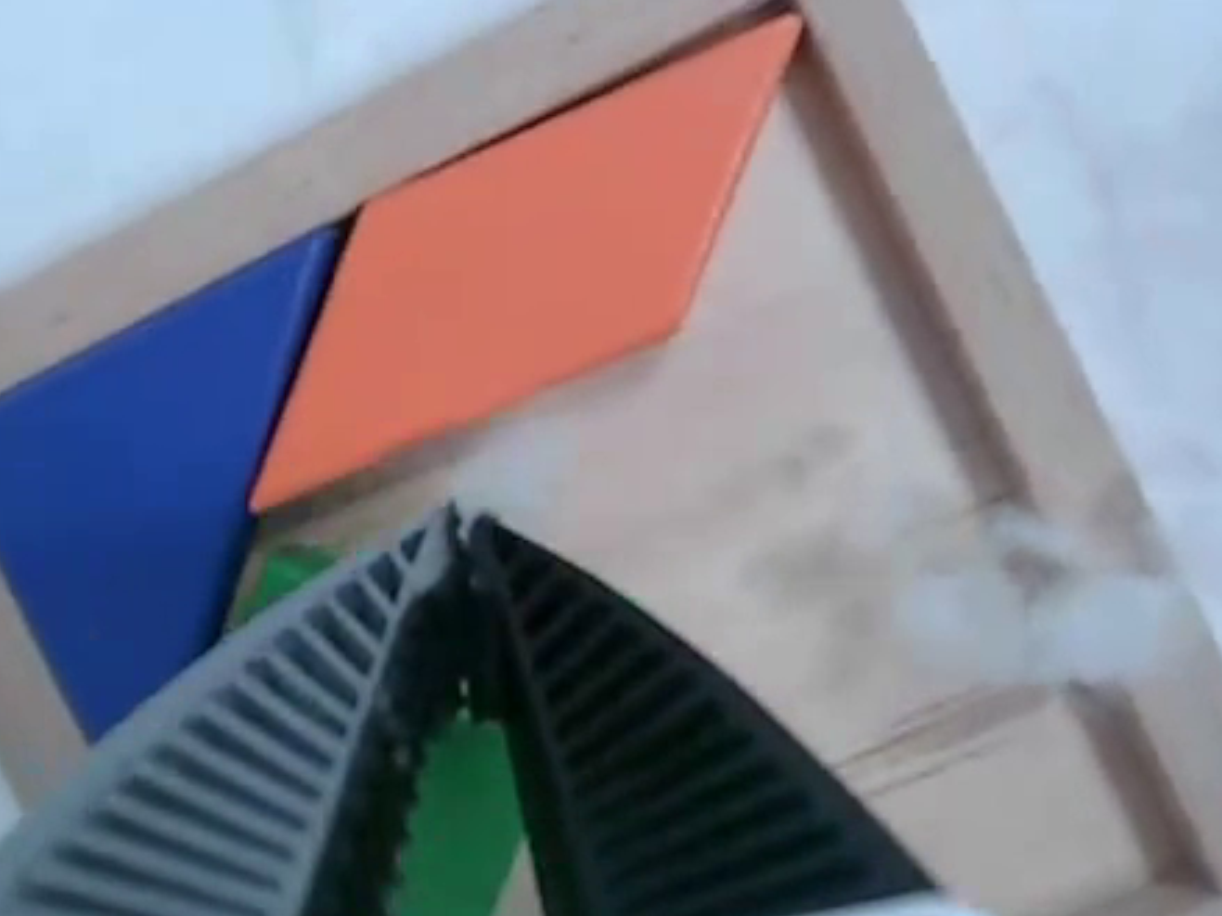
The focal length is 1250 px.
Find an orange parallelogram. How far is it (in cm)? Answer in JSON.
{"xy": [538, 260], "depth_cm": 13.8}
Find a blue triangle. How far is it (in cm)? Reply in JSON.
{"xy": [132, 469], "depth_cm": 14.5}
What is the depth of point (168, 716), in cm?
9.7
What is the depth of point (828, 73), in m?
0.138
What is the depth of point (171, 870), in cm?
8.4
